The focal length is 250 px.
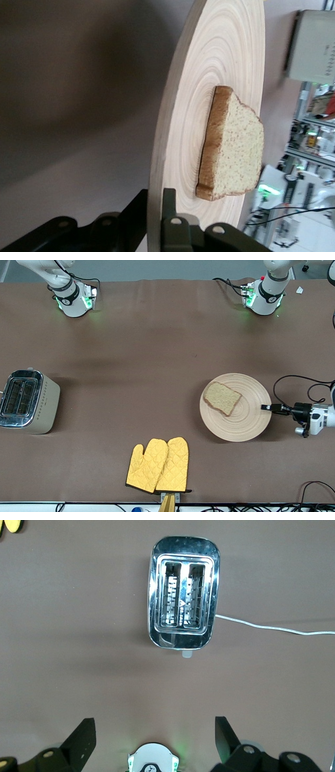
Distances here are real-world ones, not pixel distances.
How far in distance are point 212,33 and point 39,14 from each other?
12.7 cm

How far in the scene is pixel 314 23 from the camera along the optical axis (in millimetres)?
818

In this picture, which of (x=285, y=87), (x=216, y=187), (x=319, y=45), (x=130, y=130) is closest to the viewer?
(x=216, y=187)

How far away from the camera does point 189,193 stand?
0.757ft

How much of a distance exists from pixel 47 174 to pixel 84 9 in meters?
0.134

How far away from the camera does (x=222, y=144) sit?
0.237 m

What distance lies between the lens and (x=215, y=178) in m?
0.237

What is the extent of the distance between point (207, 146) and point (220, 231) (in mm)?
132

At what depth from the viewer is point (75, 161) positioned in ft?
0.745

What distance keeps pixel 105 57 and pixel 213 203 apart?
0.612 feet

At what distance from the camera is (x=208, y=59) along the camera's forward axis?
210 mm

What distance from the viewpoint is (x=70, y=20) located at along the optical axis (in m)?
0.185

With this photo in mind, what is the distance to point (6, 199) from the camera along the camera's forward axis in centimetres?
18.4

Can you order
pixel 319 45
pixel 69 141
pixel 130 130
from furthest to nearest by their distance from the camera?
pixel 319 45 > pixel 130 130 > pixel 69 141

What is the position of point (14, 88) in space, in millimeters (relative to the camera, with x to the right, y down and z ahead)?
(-101, -25, 167)

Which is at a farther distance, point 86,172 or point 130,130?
point 130,130

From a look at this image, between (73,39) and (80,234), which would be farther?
(73,39)

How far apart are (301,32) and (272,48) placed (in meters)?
0.243

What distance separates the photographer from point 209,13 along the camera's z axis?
0.185 meters

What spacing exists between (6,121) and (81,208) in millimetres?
119

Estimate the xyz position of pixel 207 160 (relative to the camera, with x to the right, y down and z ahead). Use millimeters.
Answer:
(37, 32, 238)

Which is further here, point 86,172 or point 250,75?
point 250,75

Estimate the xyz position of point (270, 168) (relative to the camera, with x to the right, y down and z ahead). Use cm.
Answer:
(45.6, 18.7, 111.7)
